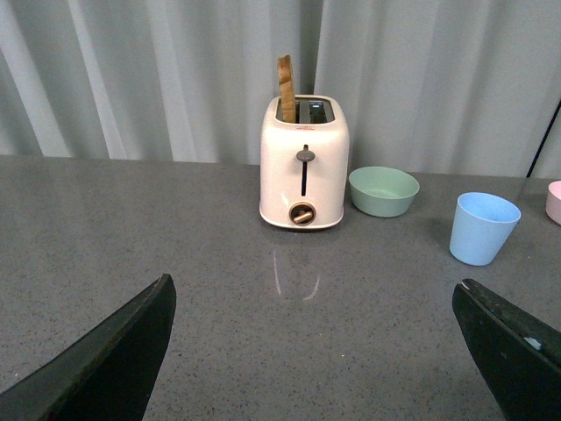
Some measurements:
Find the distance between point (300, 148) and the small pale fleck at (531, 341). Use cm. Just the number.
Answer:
41.2
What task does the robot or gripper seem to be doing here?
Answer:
Possibly putting bread in a toaster
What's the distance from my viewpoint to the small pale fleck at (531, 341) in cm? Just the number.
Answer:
7.3
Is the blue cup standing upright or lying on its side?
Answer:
The blue cup is standing upright.
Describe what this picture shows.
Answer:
A cream toaster with a brown slice sticking out of the top stands on a dark speckled surface near a green bowl, a blue cup and part of a pink item, with a pale curtain behind and two dark gripper fingers in front.
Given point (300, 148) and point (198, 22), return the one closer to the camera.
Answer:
point (300, 148)
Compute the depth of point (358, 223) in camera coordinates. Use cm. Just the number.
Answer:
58.3
